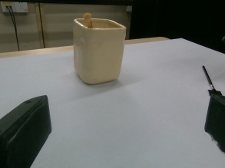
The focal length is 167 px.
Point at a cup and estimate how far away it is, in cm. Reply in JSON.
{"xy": [99, 50], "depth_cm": 29.1}
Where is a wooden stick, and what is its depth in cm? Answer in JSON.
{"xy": [88, 19], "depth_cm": 25.5}
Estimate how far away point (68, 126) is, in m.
0.234
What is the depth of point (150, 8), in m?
1.421
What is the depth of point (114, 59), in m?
0.317
